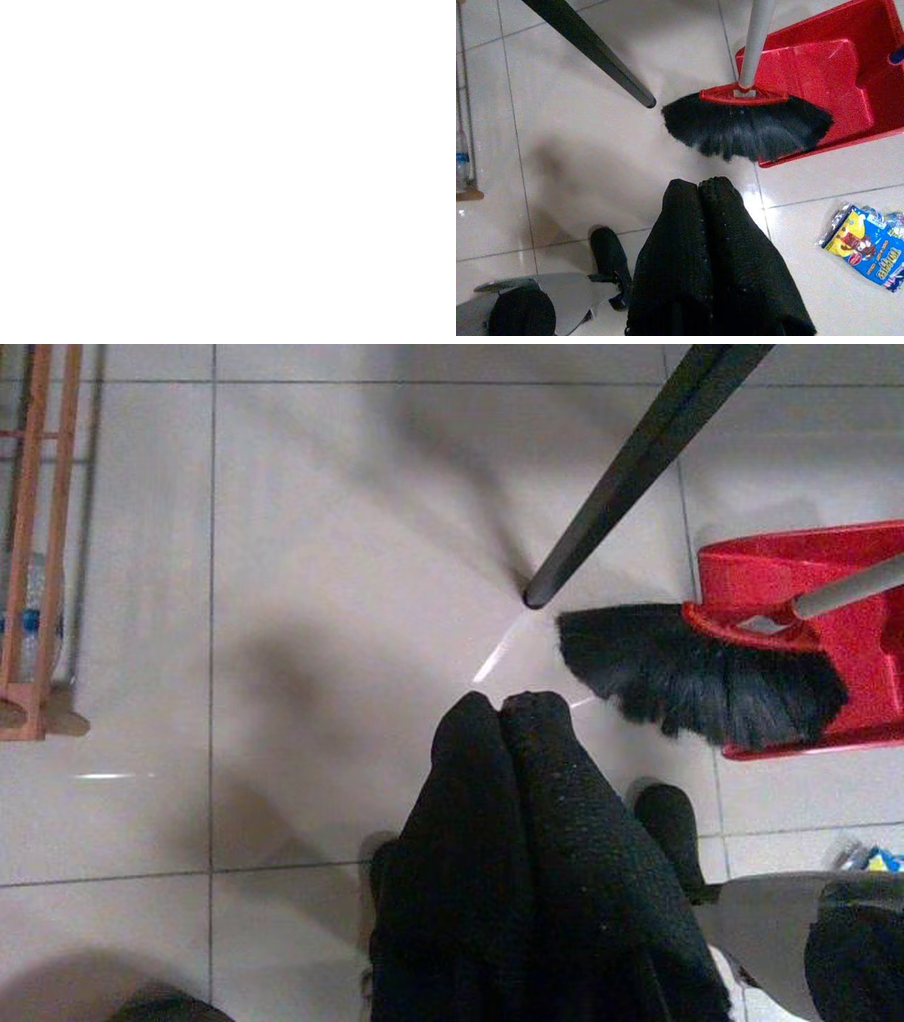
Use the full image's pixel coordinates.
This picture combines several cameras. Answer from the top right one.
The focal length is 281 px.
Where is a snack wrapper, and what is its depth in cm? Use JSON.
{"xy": [870, 245], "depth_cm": 53.9}
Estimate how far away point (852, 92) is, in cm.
56.1
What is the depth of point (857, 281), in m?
0.55
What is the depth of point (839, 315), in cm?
55.7
